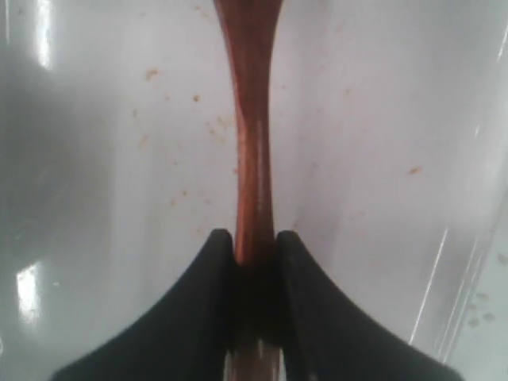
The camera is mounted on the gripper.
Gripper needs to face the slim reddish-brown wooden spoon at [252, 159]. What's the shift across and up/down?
Right by 0 mm, up by 40 mm

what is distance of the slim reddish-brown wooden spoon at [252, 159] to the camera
100 mm

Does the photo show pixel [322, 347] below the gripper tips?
Yes

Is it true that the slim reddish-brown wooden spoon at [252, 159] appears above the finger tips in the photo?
Yes

